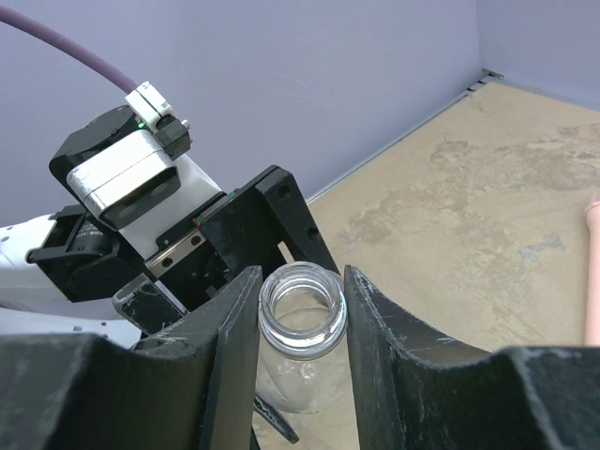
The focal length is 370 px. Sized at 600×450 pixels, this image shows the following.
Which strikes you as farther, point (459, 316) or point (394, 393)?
point (459, 316)

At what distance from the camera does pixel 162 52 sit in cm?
53.9

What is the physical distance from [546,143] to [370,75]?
1.070ft

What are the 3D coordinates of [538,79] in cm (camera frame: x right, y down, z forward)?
(43.4, -28.4, 68.4)

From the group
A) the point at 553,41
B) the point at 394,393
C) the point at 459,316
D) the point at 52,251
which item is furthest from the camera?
the point at 553,41

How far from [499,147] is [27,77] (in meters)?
0.71

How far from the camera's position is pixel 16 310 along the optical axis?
38.3cm

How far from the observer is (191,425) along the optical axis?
62 millimetres

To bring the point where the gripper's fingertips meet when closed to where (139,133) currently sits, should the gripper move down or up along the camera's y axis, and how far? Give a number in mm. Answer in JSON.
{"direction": "up", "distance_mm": 63}

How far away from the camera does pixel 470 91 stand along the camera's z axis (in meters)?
0.78

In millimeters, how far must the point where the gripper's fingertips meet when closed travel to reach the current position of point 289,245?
77

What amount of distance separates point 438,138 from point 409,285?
1.073ft

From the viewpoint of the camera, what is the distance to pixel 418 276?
1.698ft

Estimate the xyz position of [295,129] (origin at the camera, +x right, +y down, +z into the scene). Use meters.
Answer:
(-0.022, -0.190, 0.694)

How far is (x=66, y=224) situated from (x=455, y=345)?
326mm

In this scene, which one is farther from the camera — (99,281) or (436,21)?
(436,21)

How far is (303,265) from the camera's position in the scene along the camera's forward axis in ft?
0.44

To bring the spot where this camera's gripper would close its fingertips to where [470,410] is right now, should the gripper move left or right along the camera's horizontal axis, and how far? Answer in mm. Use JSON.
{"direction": "right", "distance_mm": 19}

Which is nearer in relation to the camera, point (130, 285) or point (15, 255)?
point (130, 285)

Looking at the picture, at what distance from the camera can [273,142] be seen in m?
0.69

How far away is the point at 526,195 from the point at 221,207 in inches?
19.37

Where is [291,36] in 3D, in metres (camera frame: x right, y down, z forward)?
(-0.027, -0.320, 0.602)

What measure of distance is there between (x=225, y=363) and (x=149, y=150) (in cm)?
12.5

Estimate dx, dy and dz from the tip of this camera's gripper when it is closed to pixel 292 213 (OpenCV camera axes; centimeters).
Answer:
(-0.8, -2.8, 6.8)

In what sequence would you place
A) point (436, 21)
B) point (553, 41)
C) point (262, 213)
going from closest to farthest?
1. point (262, 213)
2. point (553, 41)
3. point (436, 21)

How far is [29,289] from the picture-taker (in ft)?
0.99

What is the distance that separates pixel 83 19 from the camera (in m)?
0.48
